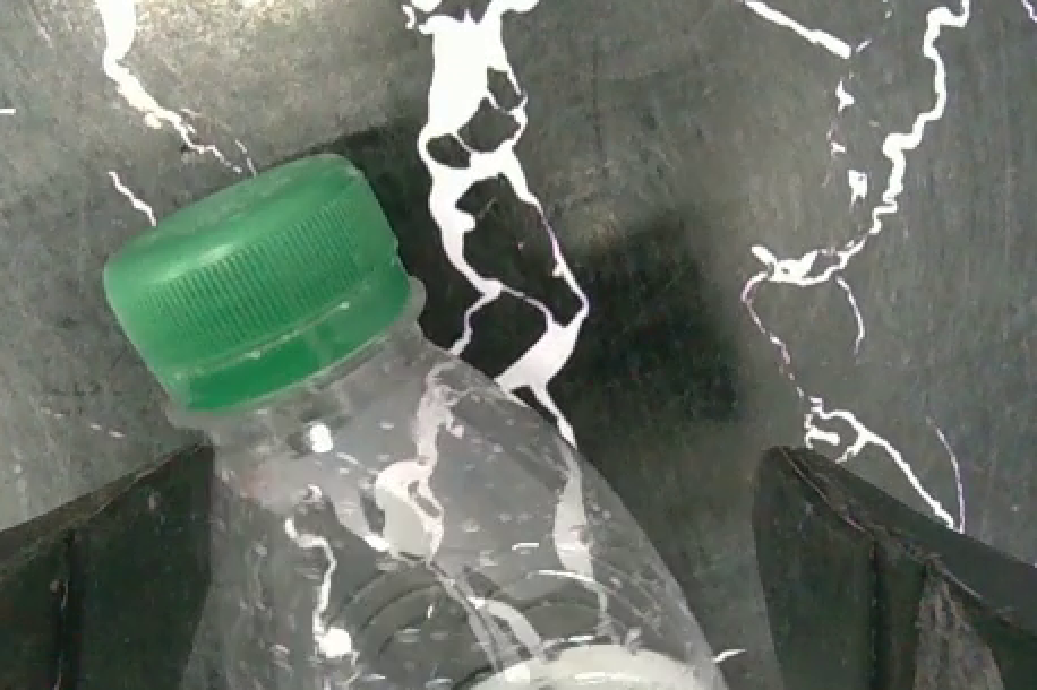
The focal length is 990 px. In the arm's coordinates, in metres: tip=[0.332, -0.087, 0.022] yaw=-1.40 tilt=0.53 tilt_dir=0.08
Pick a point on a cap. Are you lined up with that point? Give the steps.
Cap: pixel (261, 286)
Spot straight below the gripper: (485, 466)
Gap right in the picture ≈ -0.028 m
Gap up in the picture ≈ 0.033 m
Picture right, in the arm's axes = (cos(yaw), sin(yaw)) = (cos(-1.40), sin(-1.40)) = (0.170, -0.985)
Picture up, in the arm's axes = (-sin(yaw), cos(yaw)) = (0.985, 0.170)
Move = gap right × picture right + gap up × picture up = -0.028 × (0.170, -0.985) + 0.033 × (0.985, 0.170) = (0.028, 0.033) m
Target = tip + move = (0.332, -0.087) + (0.028, 0.033) = (0.360, -0.054) m
Distance to move = √(0.028² + 0.033²) = 0.043 m
Lined up (within 0.02 m)? 0.043 ≥ 0.02, so no
